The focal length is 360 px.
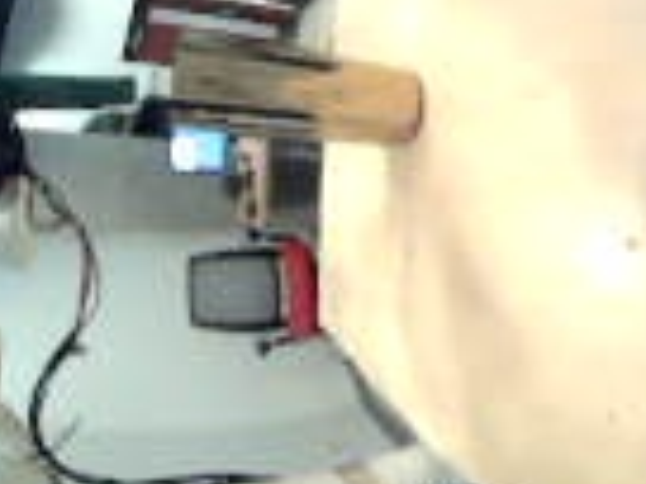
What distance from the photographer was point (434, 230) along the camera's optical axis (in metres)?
0.393

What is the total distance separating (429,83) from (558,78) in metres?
0.186

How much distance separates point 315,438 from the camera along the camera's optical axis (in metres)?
2.076

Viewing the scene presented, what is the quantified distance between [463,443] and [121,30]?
4.368 meters

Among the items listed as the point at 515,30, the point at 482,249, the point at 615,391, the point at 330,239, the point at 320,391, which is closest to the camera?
the point at 615,391

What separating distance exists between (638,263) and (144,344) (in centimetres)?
243.9

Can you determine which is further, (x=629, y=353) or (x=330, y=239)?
(x=330, y=239)

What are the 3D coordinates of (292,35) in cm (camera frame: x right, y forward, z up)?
(-45.0, 364.0, 228.0)

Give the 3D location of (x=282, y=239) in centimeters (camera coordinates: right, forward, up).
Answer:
(-21.5, 196.0, 0.9)

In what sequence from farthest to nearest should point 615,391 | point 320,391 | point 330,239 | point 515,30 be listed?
point 320,391 → point 330,239 → point 515,30 → point 615,391

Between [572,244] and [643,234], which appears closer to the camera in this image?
[643,234]

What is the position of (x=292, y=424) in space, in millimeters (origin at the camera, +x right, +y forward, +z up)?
(-219, 2115, -1084)

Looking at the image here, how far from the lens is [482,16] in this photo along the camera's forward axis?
28.4 cm

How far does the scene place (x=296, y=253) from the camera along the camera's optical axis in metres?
1.821

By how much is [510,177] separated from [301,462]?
7.034 ft

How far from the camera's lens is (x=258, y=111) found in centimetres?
35.5

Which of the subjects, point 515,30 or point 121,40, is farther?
point 121,40

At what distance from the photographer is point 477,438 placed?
34.5 cm

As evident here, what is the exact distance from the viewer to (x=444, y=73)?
353 millimetres

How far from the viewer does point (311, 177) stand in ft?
8.736

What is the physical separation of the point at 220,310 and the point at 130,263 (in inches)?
32.16

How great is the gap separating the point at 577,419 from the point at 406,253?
0.276 metres

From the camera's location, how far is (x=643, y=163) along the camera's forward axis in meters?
0.163
